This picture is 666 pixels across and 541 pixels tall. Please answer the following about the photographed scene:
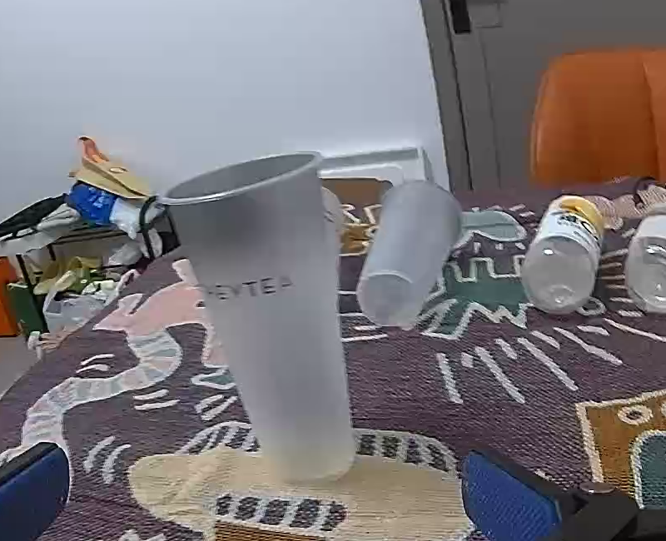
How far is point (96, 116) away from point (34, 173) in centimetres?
38.7

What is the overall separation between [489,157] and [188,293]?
1447 millimetres

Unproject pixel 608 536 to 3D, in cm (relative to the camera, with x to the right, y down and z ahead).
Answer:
(3.9, 3.6, 7.5)

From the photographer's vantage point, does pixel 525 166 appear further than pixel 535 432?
Yes

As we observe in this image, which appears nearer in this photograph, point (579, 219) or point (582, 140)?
point (579, 219)

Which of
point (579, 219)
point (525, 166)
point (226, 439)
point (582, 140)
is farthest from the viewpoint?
point (525, 166)

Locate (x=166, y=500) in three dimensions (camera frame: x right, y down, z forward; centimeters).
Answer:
(-9.8, 13.8, 34.5)

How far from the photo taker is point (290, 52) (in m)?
1.87

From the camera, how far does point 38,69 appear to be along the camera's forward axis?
2038 mm

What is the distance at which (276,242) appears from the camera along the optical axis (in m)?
0.28

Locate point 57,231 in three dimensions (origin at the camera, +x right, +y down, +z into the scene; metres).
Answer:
(-0.969, -0.146, 2.052)

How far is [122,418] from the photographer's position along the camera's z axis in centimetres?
43.2

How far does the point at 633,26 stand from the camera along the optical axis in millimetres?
1620

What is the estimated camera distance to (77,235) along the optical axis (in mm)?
2102

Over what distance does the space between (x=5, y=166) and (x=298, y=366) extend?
235.8 cm

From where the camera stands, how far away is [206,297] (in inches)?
12.07

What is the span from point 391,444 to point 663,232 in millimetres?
266

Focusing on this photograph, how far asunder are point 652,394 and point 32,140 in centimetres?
232.9

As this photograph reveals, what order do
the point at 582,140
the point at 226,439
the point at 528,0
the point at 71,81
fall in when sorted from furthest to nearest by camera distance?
the point at 71,81, the point at 528,0, the point at 582,140, the point at 226,439

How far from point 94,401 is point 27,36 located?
2.04m

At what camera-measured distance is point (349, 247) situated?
656 millimetres

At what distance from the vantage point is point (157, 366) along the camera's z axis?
0.50 m

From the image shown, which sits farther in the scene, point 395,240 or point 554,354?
point 395,240
